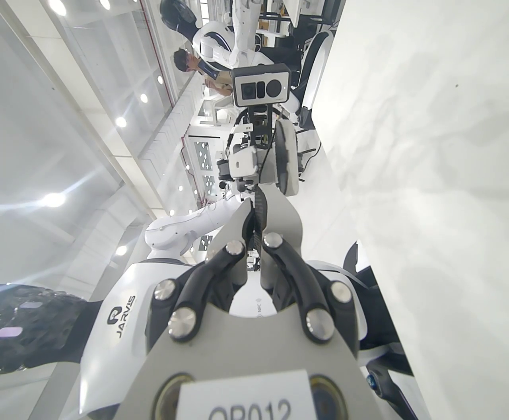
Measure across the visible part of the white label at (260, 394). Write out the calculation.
Actual size ≈ 3.3 cm
Opposite edges: (179, 394), (311, 394)
Size in the image = 311 - 179 = 132 px
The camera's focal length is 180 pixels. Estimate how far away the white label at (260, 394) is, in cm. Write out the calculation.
Depth = focal length × actual size / size in the image = 180 × 3.3 / 132 = 4.5 cm
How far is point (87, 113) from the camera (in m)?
2.579
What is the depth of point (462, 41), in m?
0.141
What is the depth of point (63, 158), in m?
2.494
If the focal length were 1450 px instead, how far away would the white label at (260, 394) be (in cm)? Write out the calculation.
Depth = focal length × actual size / size in the image = 1450 × 3.3 / 132 = 36.2 cm
